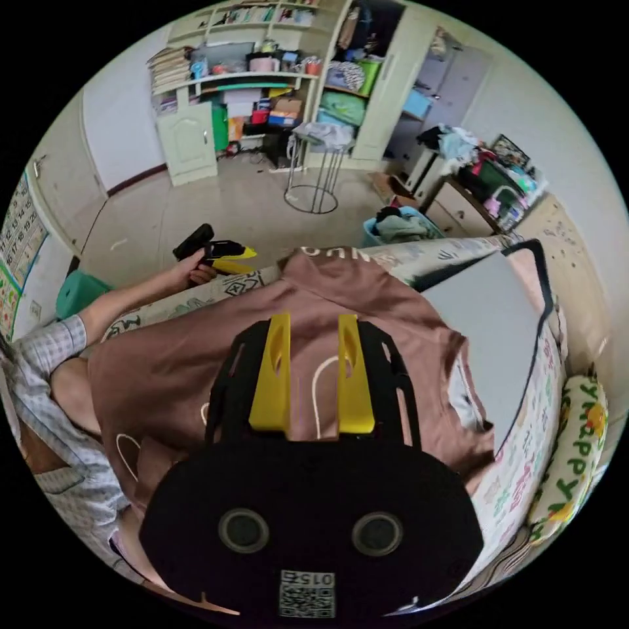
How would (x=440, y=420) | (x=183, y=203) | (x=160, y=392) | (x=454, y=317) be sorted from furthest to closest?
(x=183, y=203) → (x=454, y=317) → (x=440, y=420) → (x=160, y=392)

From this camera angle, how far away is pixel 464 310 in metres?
0.41

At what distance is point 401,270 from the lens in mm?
424

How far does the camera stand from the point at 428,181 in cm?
121.2

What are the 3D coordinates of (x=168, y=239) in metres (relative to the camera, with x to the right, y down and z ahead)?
(-0.997, -0.536, 0.936)

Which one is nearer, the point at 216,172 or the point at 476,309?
the point at 476,309

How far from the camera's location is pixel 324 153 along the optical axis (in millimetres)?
1462

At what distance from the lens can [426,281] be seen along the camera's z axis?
0.42 meters

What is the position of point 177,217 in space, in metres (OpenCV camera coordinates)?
(-1.035, -0.753, 1.019)

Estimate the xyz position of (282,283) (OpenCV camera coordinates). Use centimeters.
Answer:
(-5.7, -5.9, 29.8)

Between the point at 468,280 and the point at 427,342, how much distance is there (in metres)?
0.37

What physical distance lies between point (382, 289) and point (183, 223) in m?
1.41

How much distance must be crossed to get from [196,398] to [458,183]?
1943 mm

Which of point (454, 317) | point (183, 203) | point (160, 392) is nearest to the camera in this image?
point (160, 392)

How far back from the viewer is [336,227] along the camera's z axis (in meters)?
1.21

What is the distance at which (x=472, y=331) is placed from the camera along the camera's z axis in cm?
38.9

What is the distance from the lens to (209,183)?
1.22 metres

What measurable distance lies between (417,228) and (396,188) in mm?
1147

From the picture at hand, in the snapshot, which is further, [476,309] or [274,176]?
[274,176]

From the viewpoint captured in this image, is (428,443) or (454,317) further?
(454,317)

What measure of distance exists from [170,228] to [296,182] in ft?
3.69

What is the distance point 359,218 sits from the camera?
1309 mm

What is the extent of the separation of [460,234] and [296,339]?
1.61 m
